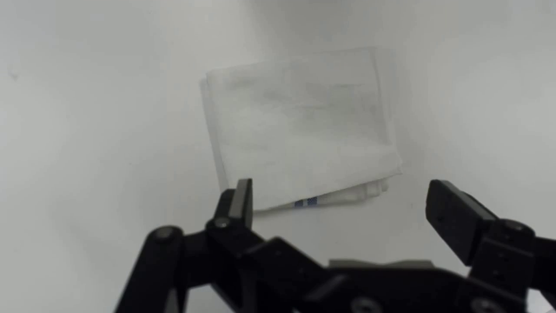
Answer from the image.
What is the depth value of point (286, 94)? Reply in plain English.
Maybe 313 mm.
how far away is point (49, 53) from the camera in this shot
Reply in plain English.
304 mm or so.
how far is it point (286, 94) to point (453, 148)
Reply in plain English.
About 197 mm apart.
